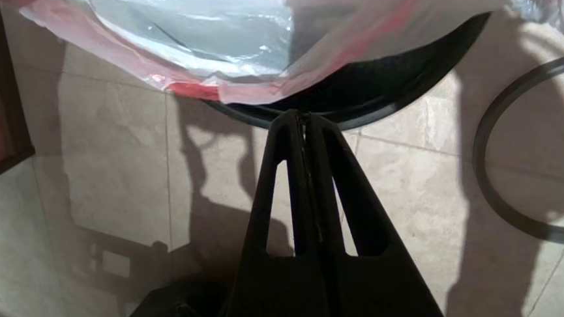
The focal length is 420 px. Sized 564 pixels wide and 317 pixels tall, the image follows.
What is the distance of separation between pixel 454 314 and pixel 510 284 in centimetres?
10.5

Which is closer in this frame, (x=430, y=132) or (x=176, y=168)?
(x=430, y=132)

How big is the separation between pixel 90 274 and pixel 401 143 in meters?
0.75

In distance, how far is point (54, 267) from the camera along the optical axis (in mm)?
967

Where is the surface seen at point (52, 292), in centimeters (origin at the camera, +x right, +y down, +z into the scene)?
(-56.0, 32.7, 101.9)

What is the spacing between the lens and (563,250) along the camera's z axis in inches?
22.83

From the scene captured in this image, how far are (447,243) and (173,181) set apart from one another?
45.2 cm

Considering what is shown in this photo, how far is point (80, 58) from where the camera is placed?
0.67m

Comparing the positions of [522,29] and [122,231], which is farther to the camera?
[122,231]

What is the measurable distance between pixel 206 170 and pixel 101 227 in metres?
0.31

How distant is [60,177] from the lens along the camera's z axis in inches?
32.19

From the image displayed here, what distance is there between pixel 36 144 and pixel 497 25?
31.33 inches

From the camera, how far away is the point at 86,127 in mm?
737

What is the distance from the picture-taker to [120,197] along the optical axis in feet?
2.60

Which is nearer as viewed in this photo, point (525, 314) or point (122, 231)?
point (525, 314)

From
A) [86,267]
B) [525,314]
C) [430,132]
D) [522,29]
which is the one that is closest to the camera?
[522,29]

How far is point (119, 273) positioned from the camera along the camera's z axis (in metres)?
0.90

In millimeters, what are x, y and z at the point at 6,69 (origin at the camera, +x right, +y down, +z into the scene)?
(-481, -155, 714)

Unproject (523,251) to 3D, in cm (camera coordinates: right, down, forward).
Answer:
(33.6, 13.0, 59.9)

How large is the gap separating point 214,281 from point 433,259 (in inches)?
16.04

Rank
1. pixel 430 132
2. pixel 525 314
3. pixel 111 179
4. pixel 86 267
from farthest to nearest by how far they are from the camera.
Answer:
pixel 86 267 → pixel 111 179 → pixel 525 314 → pixel 430 132

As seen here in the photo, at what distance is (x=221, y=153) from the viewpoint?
674mm

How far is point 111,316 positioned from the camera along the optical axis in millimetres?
993
